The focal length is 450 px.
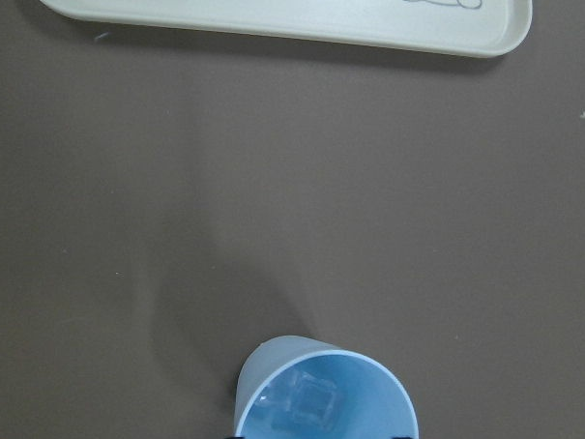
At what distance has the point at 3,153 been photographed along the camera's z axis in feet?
0.759

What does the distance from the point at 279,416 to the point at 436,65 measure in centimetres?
23.2

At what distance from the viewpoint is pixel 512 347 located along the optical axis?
11.44 inches

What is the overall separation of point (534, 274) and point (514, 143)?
0.285 ft

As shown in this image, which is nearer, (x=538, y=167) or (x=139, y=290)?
(x=139, y=290)

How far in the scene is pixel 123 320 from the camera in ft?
0.787

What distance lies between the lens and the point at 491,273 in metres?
0.290

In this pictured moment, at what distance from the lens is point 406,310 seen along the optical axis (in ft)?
0.905

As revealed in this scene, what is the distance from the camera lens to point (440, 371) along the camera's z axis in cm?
27.9

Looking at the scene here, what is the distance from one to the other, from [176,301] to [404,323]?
13.6 cm

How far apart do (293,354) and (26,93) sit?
0.193 metres

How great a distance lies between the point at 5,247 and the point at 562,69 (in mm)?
363

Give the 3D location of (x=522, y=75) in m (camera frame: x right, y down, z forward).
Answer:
(0.154, -0.096, 0.303)

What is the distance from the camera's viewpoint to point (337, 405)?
0.790 ft

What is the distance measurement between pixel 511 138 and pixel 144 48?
0.236 m

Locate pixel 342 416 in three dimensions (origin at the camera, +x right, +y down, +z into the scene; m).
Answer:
(0.026, 0.104, 0.237)

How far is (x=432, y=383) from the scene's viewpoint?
0.277 m

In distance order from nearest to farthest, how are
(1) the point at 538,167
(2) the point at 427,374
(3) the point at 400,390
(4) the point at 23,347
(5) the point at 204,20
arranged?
(3) the point at 400,390
(4) the point at 23,347
(5) the point at 204,20
(2) the point at 427,374
(1) the point at 538,167

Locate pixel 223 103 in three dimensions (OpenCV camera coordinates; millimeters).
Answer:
(-39, -66, 258)

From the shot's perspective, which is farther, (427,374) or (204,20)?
(427,374)

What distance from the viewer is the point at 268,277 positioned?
258 millimetres

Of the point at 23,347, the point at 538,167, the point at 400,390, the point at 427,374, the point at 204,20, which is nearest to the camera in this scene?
the point at 400,390

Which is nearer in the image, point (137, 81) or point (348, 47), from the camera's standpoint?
point (137, 81)
